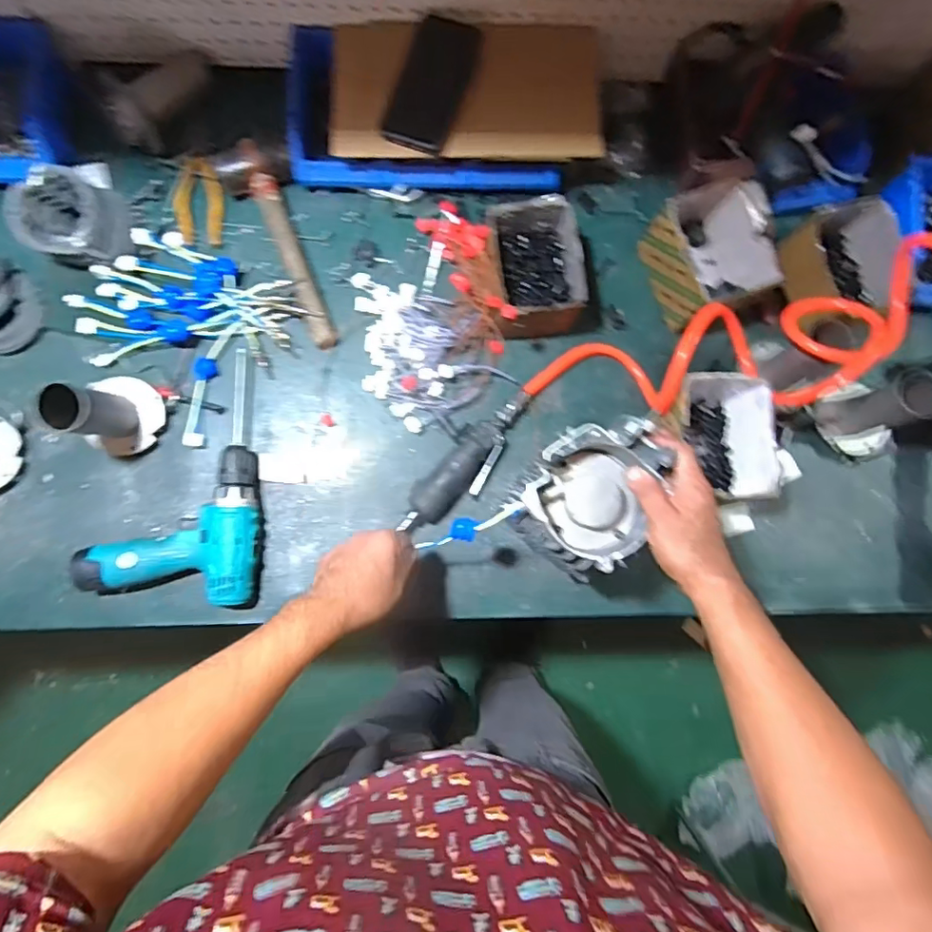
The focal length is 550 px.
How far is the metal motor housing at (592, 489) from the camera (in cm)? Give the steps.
Edge pixels: (652, 423), (547, 558)
True span across the view ≈ 16.3 cm
Span in the image = sqrt((652 - 547)^2 + (558 - 423)^2) = 171 px
Distance from the camera = focal length * true span / span in the image = 550 * 16.3 / 171 = 52.4 cm
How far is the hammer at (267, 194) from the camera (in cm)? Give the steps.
Edge pixels: (223, 151), (336, 344)
True span across the view ≈ 28.9 cm
Span in the image = sqrt((336 - 223)^2 + (344 - 151)^2) = 224 px
Distance from the camera = focal length * true span / span in the image = 550 * 28.9 / 224 = 71.0 cm
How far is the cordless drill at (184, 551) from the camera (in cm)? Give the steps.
Edge pixels: (70, 561), (261, 561)
True span across the view ≈ 23.1 cm
Span in the image = 261 - 70 = 191 px
Distance from the camera = focal length * true span / span in the image = 550 * 23.1 / 191 = 66.5 cm
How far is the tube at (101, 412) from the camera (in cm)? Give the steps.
Edge pixels: (42, 422), (167, 409)
True span across the view ≈ 14.8 cm
Span in the image = sqrt((167 - 42)^2 + (422 - 409)^2) = 126 px
Distance from the camera = focal length * true span / span in the image = 550 * 14.8 / 126 = 64.6 cm
